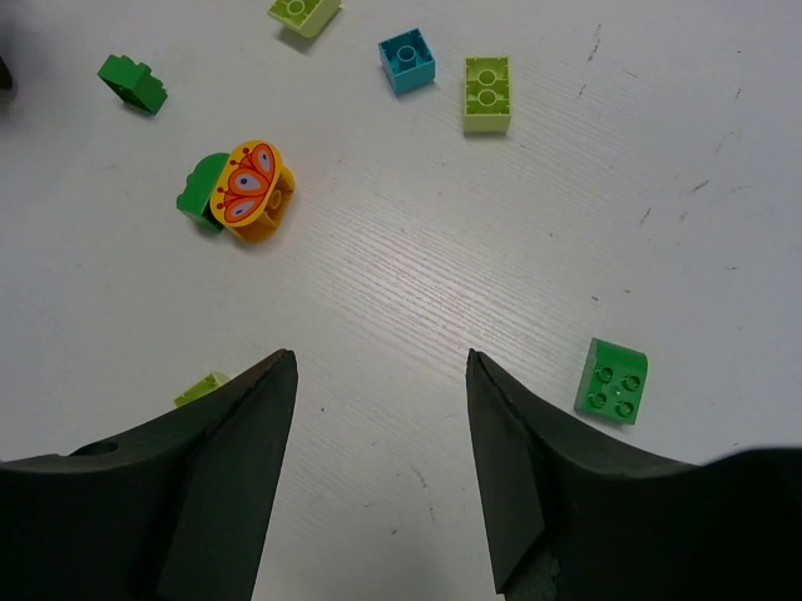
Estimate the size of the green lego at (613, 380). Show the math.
True span ≈ 4.4 cm
Opposite edges: (603, 416), (623, 347)
Span in pixels = √((623 - 603)² + (416 - 347)²) = 72 px
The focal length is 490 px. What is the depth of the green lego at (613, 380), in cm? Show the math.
Depth = focal length × true span / span in pixels = 490 × 4.4 / 72 = 29.9 cm
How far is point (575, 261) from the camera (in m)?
0.33
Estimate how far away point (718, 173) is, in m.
0.34
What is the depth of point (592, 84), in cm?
35.6
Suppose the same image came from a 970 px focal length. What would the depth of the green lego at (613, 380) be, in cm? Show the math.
Depth = focal length × true span / span in pixels = 970 × 4.4 / 72 = 59.3 cm
